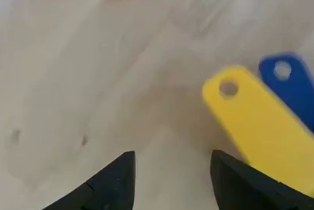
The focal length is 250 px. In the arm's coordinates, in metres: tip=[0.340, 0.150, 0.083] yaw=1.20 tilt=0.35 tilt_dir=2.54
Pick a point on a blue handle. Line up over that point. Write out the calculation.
Blue handle: at (302, 96)
Where the gripper would land: (157, 145)
Error right in the picture: about 0.082 m
Error up in the picture: about 0.033 m
Picture right, in the arm's axes = (cos(yaw), sin(yaw)) = (cos(1.20), sin(1.20)) = (0.362, 0.932)
Picture up, in the arm's axes = (-sin(yaw), cos(yaw)) = (-0.932, 0.362)
Move = error right * picture right + error up * picture up = 0.082 * (0.362, 0.932) + 0.033 * (-0.932, 0.362) = (-0.001, 0.088) m
Goal = tip + move = (0.340, 0.150) + (-0.001, 0.088) = (0.339, 0.238) m
Length of the move = sqrt((-0.001)^2 + 0.088^2) = 0.088 m
Lined up before moving (within 0.02 m)? 0.088 >= 0.02, so no
